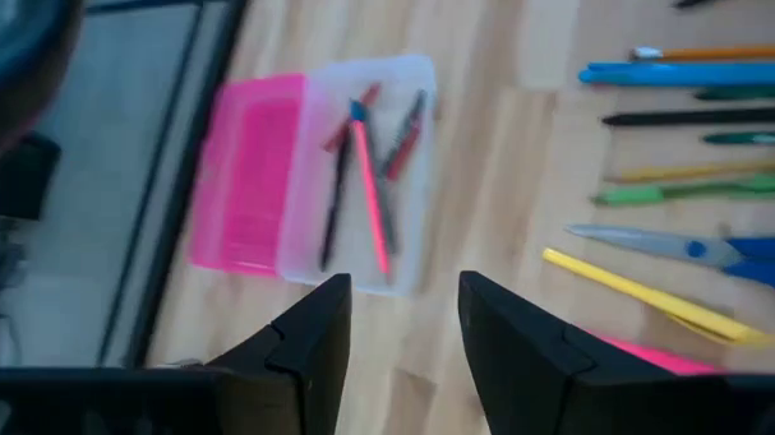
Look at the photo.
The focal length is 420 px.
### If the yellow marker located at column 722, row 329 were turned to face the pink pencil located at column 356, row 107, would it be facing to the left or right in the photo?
left

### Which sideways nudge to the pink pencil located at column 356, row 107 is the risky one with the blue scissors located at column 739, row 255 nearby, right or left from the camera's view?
right

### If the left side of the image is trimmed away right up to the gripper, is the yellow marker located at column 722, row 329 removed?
no

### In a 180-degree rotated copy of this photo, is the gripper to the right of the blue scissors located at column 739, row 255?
yes

